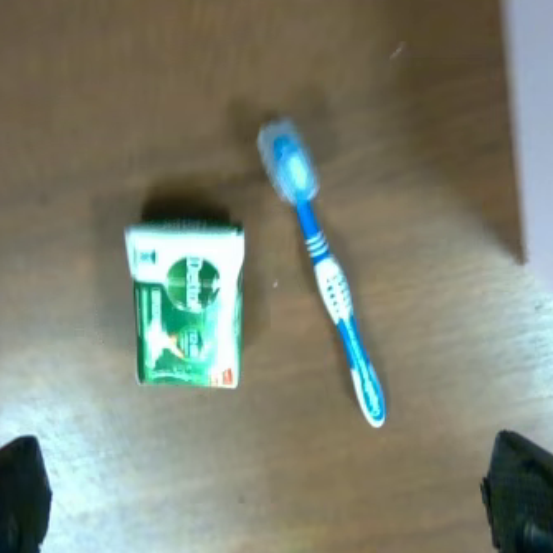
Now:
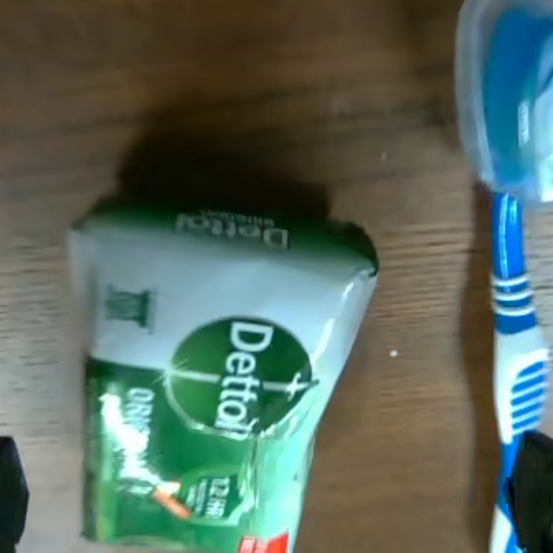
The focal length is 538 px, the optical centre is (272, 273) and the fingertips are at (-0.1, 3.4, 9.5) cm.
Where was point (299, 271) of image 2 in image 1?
[211, 238]
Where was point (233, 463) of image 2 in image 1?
[197, 324]
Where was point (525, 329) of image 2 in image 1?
[323, 259]
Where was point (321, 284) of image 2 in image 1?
[220, 242]
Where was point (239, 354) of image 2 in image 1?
[191, 273]
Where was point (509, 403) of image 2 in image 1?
[329, 298]
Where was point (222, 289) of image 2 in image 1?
[181, 246]
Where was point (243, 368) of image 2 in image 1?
[193, 279]
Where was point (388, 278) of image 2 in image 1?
[264, 246]
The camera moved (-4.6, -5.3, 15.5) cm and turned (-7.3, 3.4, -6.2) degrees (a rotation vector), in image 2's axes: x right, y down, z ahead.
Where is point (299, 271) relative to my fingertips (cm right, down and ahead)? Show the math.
Match in image 1: (211, 238)
Lens distortion: small
Without the rotation = (211, 238) rotated by (7.3, -3.4, 6.2) degrees = (185, 159)
Disparity in x = 185 - 299 = -114 px
Pixels from centre = 185 - 272 = -87 px
Depth = (focal length * move right - pixels from centre * move ahead) / disparity = (538 * (-4.6) - (-87) * 15.5) / (-114) = (-2474.8 - (-1348.5)) / (-114) = -1126.3 / (-114) = 9.9 cm
Right of the camera = (x - centre x) * depth / focal length = (299 - 272) * 9.9 / 538 = 0.5 cm
Down from the camera = (y - centre y) * depth / focal length = (271 - 273) * 9.9 / 538 = 0.0 cm
From the fingertips = (right, down, depth) - fingertips = (0.5, 0.0, 9.9) - (-0.1, 3.4, 9.5) = (0.6, -3.4, 0.4) cm
Between the fingers? no
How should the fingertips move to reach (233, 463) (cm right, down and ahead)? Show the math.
Match in image 1: (197, 324)
Lens distortion: small
Without the rotation = (197, 324) rotated by (7.3, -3.4, 6.2) degrees = (163, 245)
Disparity in y = 245 - 463 = -218 px
Pixels from centre = 245 - 273 = -28 px
Depth = (focal length * move down - pixels from centre * move ahead) / disparity = (538 * (-5.3) - (-28) * 15.5) / (-218) = (-2851.4 - (-434)) / (-218) = -2417.4 / (-218) = 11.1 cm
Right of the camera = (x - centre x) * depth / focal length = (233 - 272) * 11.1 / 538 = -0.8 cm
Down from the camera = (y - centre y) * depth / focal length = (463 - 273) * 11.1 / 538 = 3.9 cm
From the fingertips = (right, down, depth) - fingertips = (-0.8, 3.9, 11.1) - (-0.1, 3.4, 9.5) = (-0.7, 0.5, 1.6) cm
Between the fingers? maybe
